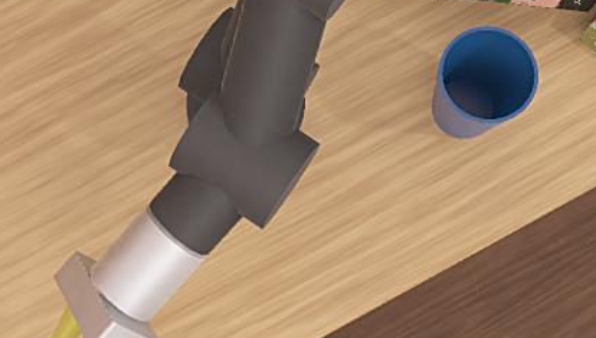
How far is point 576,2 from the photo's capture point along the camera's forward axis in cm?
117.0

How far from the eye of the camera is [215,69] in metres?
1.015

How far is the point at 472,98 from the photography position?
1.166 metres

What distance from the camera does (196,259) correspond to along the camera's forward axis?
0.973 metres

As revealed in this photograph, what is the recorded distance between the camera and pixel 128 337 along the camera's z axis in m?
0.965

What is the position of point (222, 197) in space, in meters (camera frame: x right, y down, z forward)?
(-0.051, 0.019, 0.954)

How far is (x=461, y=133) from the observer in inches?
44.56

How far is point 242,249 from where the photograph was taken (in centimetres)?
113.3

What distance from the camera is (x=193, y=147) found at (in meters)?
0.943

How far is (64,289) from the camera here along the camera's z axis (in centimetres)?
99.9
